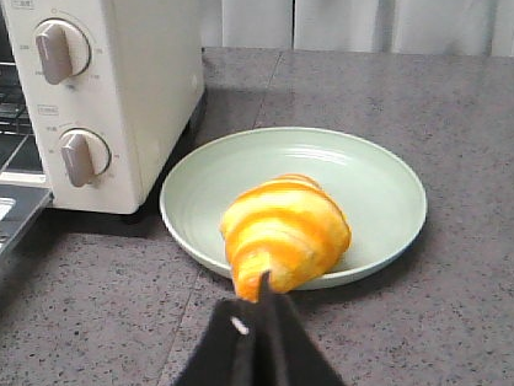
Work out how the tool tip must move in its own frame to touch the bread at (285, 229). 0.021 metres right, then 0.082 metres down, then 0.225 metres forward
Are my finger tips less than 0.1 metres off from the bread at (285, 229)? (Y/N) N
